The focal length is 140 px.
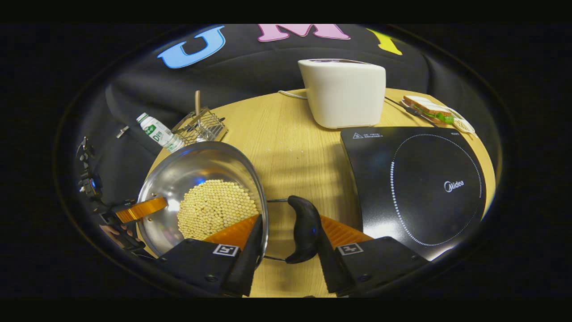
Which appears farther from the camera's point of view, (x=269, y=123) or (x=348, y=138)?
(x=269, y=123)

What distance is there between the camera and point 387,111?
225mm

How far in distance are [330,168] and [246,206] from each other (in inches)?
5.30

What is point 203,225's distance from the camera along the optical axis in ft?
0.55

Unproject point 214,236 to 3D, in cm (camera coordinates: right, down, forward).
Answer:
(-6.0, 6.2, 8.7)

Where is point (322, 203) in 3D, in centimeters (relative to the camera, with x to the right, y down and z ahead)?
(4.7, 4.7, 16.9)

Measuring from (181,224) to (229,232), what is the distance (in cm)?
17.3

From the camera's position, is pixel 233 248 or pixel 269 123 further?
pixel 269 123

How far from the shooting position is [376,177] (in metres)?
0.12

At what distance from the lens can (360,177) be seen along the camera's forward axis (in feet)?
0.43

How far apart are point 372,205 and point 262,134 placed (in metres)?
0.25

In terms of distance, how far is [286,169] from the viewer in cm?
21.2

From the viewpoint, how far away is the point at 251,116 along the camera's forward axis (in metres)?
0.34

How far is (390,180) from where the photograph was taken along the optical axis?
116 millimetres

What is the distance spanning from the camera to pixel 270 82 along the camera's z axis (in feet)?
1.56

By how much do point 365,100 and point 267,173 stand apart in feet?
0.70

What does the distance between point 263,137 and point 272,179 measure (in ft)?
0.37

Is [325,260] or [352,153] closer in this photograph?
[325,260]

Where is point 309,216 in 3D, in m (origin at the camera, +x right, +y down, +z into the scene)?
(0.021, 0.045, 0.112)

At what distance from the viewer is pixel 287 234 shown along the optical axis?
157mm

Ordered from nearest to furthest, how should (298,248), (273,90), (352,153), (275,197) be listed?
(298,248) < (352,153) < (275,197) < (273,90)

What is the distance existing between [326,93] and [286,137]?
0.405 ft

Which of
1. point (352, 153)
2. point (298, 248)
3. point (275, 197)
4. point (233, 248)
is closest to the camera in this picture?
point (233, 248)
